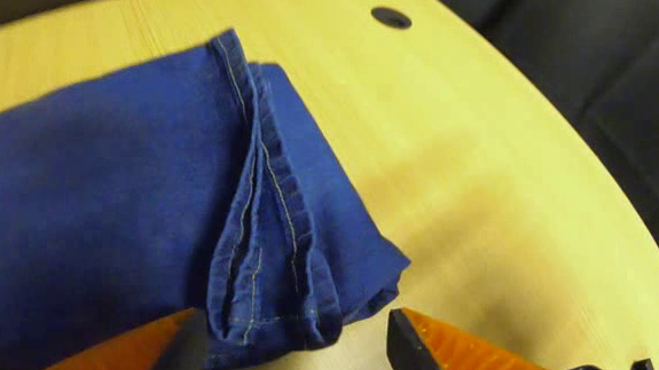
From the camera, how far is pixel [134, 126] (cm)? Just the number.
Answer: 22.1
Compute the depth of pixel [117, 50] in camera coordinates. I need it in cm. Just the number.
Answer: 26.4
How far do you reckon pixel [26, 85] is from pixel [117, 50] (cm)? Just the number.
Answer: 9.2
